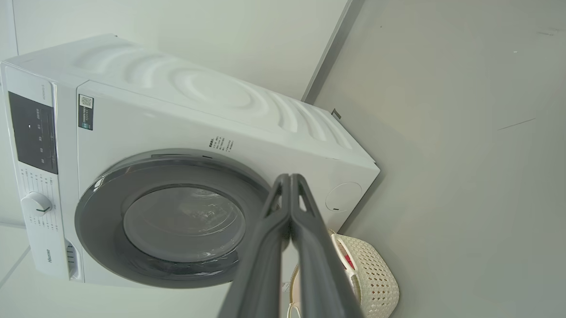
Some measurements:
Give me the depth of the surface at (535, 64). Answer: 0.390 metres
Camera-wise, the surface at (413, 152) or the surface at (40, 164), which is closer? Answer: The surface at (40, 164)
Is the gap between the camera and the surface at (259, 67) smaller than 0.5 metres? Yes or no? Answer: No
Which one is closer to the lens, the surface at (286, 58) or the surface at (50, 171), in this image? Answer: The surface at (50, 171)
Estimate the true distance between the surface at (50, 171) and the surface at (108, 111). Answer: 0.158 metres
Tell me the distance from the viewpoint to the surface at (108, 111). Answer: 0.377 metres
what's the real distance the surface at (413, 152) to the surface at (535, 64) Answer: 0.269 metres
